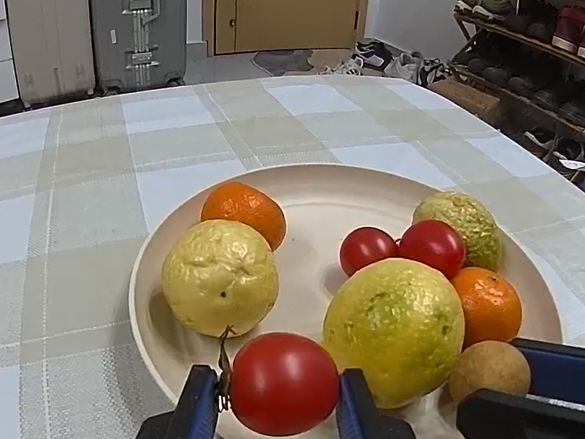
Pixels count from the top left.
Prompt: Where should a highlight box go to cover the brown round fruit near x=489, y=371, left or right?
1. left 2. right
Response: 2

Prompt: Scanning the photo from the right edge inward, does the brown round fruit near x=489, y=371 show up earlier than the red tomato near x=285, y=384?
1. no 2. yes
Response: 2

